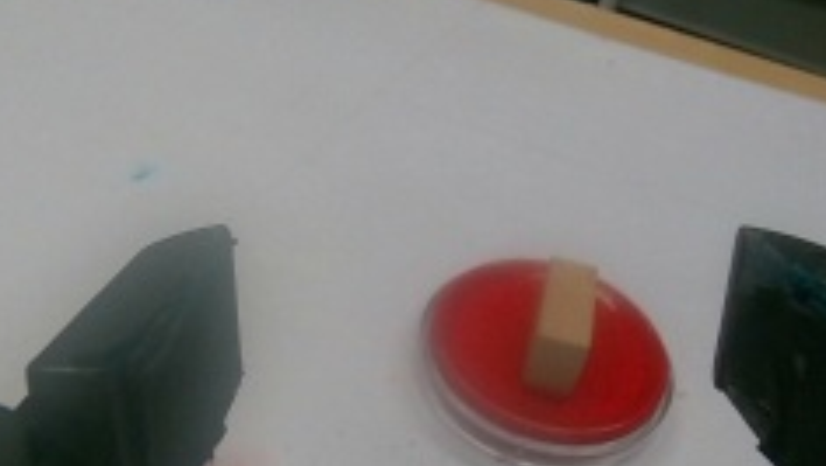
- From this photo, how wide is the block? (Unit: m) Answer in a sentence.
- I'd put it at 0.016m.
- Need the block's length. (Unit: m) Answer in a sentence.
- I'd say 0.040m.
